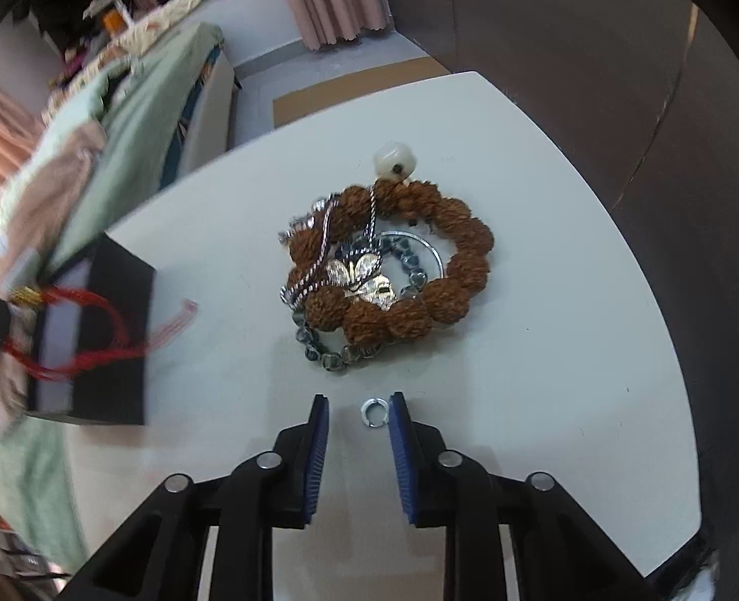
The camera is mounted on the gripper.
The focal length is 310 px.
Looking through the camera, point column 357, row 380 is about thirteen centimetres away.
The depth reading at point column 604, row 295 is twelve centimetres.
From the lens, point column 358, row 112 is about twenty centimetres away.
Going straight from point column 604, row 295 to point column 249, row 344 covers eighteen centimetres.
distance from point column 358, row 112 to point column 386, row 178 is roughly ten centimetres
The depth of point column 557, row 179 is fifteen centimetres.
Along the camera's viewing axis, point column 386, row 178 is fourteen centimetres out.
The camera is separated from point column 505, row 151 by sixteen centimetres.
